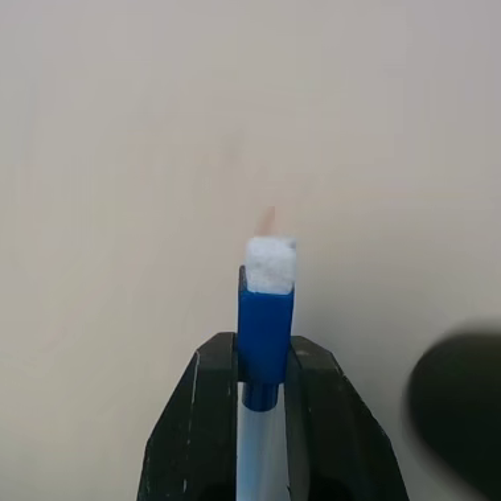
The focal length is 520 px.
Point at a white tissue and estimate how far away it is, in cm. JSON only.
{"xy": [271, 255], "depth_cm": 11.4}
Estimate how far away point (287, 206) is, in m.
0.20
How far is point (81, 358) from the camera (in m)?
0.19
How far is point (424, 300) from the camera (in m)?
0.20
